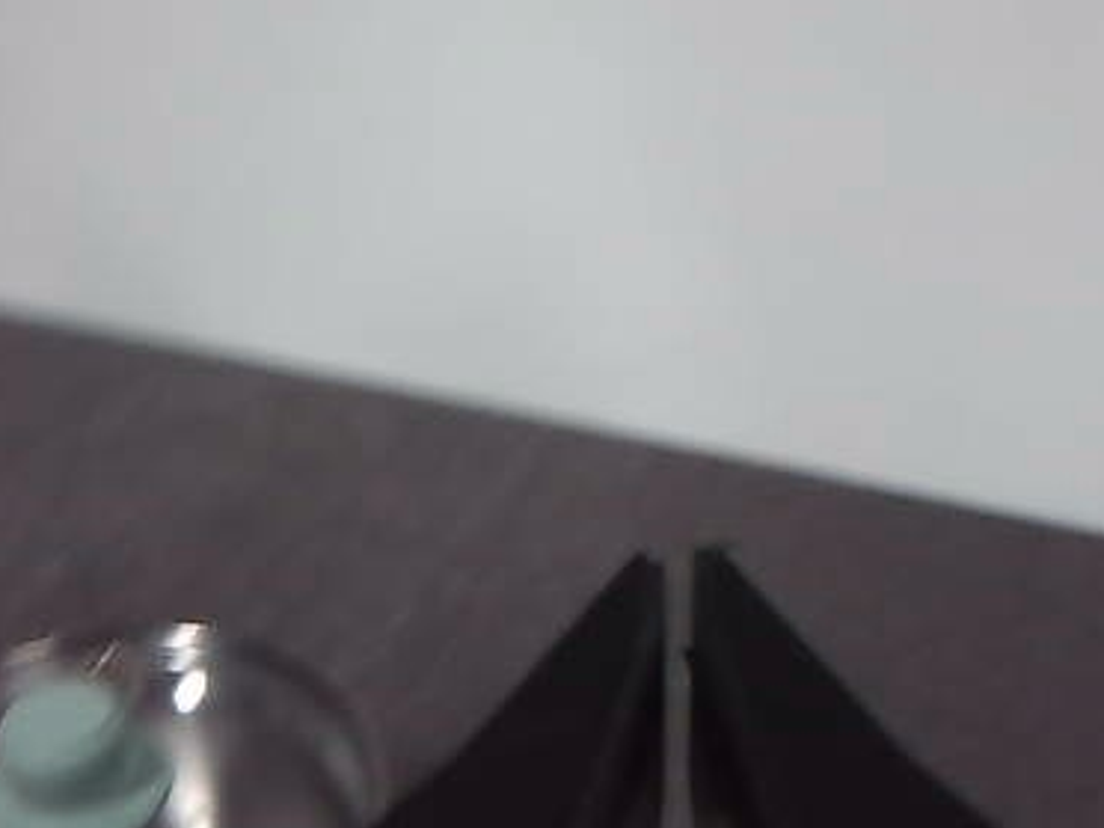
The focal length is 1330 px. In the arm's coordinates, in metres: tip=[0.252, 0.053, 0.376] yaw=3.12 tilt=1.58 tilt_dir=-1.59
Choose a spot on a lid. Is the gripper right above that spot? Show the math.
Lid: pixel (117, 799)
Where the gripper would land: below the image
Error right in the image ≈ -0.135 m
Error up in the image ≈ 0.167 m
Image right, in the arm's axes = (cos(yaw), sin(yaw)) = (cos(3.12), sin(3.12)) = (-1.000, 0.022)
Image up, in the arm's axes = (-sin(yaw), cos(yaw)) = (-0.022, -1.000)
Move = error right × image right + error up × image up = -0.135 × (-1.000, 0.022) + 0.167 × (-0.022, -1.000) = (0.131, -0.170) m
Goal = tip + move = (0.252, 0.053) + (0.131, -0.170) = (0.383, -0.117) m
Length of the move = √(0.131² + (-0.170)²) = 0.215 m
Lined up (within 0.02 m)? 0.215 ≥ 0.02, so no
